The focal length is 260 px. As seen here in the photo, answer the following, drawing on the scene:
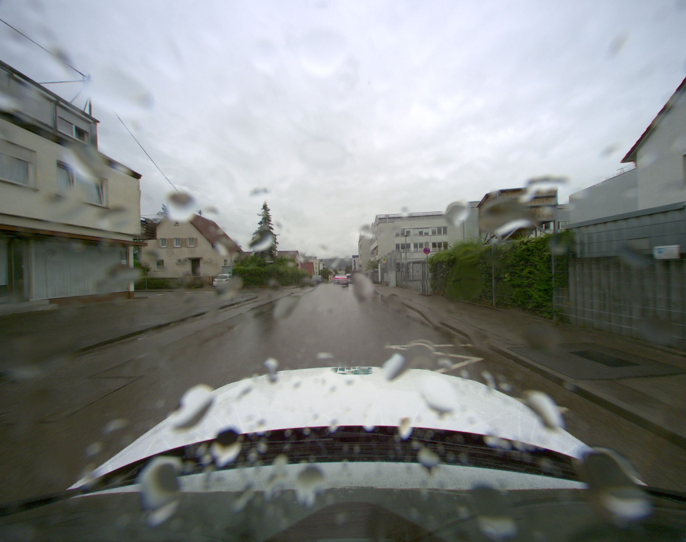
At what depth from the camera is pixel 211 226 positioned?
38308 mm

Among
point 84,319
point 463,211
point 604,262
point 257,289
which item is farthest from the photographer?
point 463,211

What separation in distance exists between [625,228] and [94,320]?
46.4ft

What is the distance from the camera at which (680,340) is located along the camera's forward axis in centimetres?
407

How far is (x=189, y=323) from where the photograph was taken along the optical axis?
337 inches

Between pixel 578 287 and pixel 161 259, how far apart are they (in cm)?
3854

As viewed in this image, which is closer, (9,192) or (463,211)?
(9,192)

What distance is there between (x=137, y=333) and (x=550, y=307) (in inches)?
425

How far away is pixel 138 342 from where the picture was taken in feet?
20.1

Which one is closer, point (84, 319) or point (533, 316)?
point (533, 316)

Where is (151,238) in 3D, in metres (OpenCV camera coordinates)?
(-11.81, -1.85, 15.42)

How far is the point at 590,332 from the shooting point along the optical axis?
533 cm

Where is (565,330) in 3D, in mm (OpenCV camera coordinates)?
(4749, 1315, 5601)

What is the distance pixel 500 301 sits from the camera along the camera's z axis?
8.59 m

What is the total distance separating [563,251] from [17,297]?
58.1 feet

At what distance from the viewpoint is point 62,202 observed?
10.3 meters

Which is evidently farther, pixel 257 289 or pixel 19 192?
pixel 257 289

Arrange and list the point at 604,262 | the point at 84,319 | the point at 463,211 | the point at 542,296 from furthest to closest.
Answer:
the point at 463,211 → the point at 84,319 → the point at 542,296 → the point at 604,262

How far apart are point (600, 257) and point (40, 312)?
16288 mm

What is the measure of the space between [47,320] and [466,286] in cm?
1443

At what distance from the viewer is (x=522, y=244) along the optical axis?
7415 mm

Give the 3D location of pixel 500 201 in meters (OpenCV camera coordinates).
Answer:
(6.98, -3.05, 11.70)

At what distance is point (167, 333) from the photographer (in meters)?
6.98
